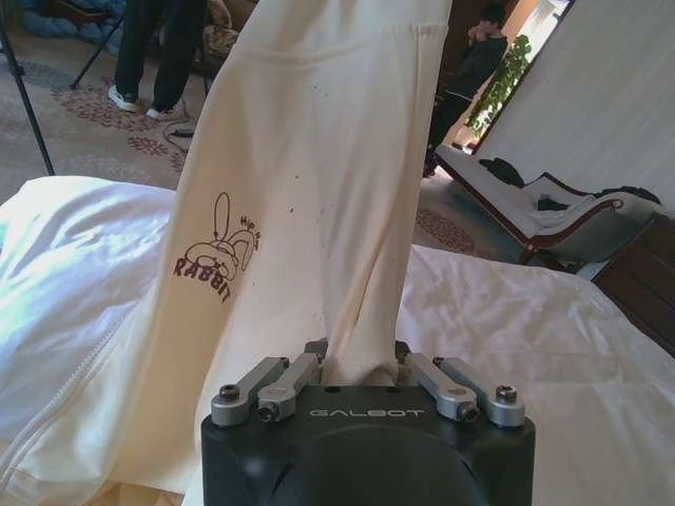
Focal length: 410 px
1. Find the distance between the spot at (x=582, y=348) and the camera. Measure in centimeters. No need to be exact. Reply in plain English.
The spot at (x=582, y=348) has a depth from the camera of 114 cm.
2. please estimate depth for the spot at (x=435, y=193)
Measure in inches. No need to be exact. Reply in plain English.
The spot at (x=435, y=193) appears at a camera distance of 157 in.
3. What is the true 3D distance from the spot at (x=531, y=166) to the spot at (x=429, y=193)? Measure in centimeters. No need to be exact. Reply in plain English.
The real-world distance between the spot at (x=531, y=166) and the spot at (x=429, y=193) is approximately 109 cm.
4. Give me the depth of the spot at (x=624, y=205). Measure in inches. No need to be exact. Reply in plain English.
From where the picture was taken, the spot at (x=624, y=205) is about 104 in away.
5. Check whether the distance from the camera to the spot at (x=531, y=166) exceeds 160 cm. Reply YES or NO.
YES
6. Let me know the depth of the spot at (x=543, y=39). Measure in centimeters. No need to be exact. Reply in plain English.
The z-distance from the camera to the spot at (x=543, y=39) is 420 cm.
